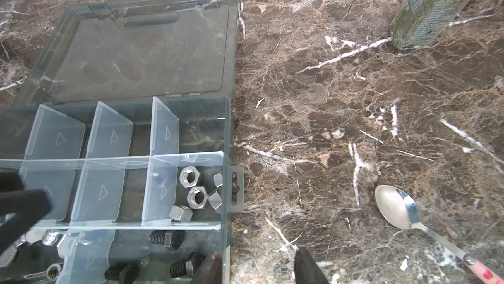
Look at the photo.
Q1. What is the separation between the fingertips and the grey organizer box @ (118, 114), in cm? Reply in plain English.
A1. The distance from the fingertips to the grey organizer box is 24.6 cm.

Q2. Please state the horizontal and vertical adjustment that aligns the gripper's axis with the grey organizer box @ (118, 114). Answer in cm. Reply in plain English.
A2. The alignment correction needed for the grey organizer box @ (118, 114) in the tool frame is 17.5 cm left and 2.1 cm up.

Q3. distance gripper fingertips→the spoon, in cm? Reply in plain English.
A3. The Euclidean distance from the gripper fingertips to the spoon is 17.9 cm.

